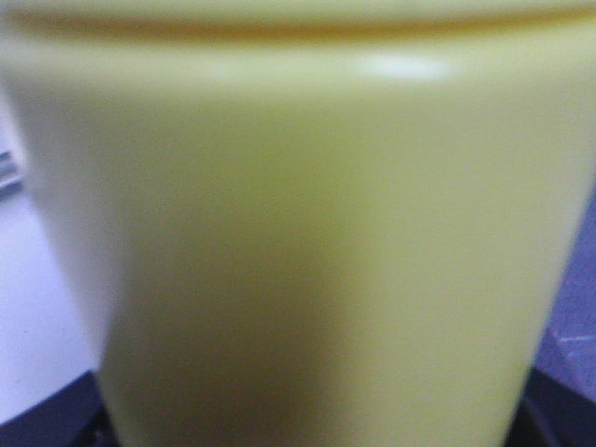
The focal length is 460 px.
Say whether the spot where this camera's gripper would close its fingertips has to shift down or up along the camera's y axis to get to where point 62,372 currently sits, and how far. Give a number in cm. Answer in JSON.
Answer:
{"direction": "down", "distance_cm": 4.3}

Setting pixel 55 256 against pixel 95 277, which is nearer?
pixel 95 277

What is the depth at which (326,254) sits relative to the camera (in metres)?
0.09

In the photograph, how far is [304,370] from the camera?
90 mm

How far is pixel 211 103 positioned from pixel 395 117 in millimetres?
34

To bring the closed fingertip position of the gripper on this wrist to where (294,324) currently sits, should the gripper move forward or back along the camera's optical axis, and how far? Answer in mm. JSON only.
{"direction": "back", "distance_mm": 29}

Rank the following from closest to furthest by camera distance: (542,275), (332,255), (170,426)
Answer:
(170,426), (332,255), (542,275)

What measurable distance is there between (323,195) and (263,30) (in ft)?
0.12

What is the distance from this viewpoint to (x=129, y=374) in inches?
3.82

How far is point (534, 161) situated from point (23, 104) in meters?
0.11

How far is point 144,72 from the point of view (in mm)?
86

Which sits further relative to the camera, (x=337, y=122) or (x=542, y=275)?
(x=542, y=275)

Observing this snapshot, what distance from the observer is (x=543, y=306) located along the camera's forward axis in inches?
6.47

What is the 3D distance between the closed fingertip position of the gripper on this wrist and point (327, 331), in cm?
2.9

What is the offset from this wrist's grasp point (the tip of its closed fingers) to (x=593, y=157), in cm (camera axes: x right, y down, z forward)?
(7.3, -4.6, 0.2)

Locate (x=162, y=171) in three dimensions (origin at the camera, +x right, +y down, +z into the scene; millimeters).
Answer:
(-24, -8, 85)

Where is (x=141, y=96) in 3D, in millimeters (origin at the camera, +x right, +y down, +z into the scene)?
(-28, -21, 84)

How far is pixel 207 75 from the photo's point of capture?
0.09 metres

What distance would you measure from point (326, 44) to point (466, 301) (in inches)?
2.41

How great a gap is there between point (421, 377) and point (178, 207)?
6.0 centimetres

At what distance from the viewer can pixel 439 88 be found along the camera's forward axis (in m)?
0.09

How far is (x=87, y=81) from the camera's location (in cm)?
8.7

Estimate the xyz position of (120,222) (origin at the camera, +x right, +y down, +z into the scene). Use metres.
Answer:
(-0.034, 0.002, 0.089)

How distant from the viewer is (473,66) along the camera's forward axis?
0.10 meters

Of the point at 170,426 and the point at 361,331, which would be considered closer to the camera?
the point at 170,426

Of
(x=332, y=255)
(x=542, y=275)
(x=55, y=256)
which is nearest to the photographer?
(x=332, y=255)

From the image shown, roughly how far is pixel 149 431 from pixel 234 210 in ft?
0.12
